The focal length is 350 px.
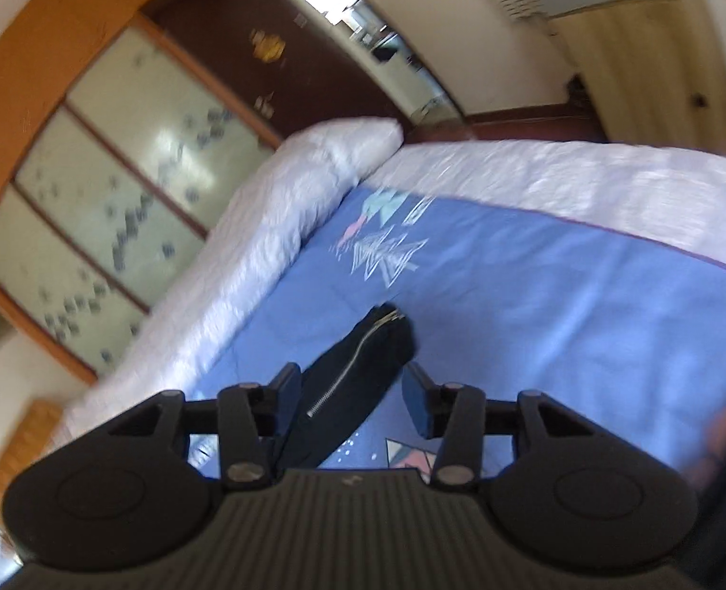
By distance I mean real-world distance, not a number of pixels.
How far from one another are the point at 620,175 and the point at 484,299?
0.773 ft

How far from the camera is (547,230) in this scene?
0.374m

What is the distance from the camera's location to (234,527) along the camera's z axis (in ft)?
0.138

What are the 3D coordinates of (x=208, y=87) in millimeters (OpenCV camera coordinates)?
(-906, -1223, 1681)

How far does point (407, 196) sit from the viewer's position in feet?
2.216

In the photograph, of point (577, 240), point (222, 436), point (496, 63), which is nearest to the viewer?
point (222, 436)

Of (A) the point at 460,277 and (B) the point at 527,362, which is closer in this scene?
(B) the point at 527,362

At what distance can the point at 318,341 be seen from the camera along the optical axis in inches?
22.90

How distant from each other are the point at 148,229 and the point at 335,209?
1.629 metres

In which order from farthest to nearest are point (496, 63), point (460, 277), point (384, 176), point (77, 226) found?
point (77, 226) > point (496, 63) > point (384, 176) > point (460, 277)

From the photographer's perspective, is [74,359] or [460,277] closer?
[460,277]

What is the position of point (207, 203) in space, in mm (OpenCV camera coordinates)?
(-936, -550, 1942)

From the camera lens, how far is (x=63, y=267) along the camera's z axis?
167.2 cm

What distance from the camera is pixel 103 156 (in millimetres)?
1570

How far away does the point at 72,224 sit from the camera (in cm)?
162.3

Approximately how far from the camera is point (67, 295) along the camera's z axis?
1.735 metres

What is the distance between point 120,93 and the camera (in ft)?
4.805

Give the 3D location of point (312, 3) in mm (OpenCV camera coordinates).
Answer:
(-375, -2220, 2001)

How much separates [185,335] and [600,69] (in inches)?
51.73

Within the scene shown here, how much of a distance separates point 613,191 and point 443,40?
4.970 feet

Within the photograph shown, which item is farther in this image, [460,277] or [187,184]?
[187,184]

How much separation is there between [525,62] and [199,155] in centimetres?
178.8

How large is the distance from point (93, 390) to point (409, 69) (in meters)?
3.146
